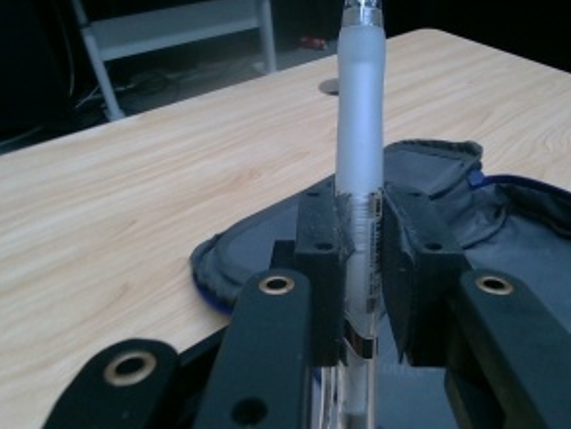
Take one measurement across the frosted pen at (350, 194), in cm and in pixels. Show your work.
Real size ≈ 1.1 cm
Endpoints: (335, 194), (380, 195)
Size in pixels = √((380 - 335)² + (195 - 194)²) = 45 px
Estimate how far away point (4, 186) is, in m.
0.371
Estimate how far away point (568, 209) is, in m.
0.283
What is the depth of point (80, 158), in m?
0.400
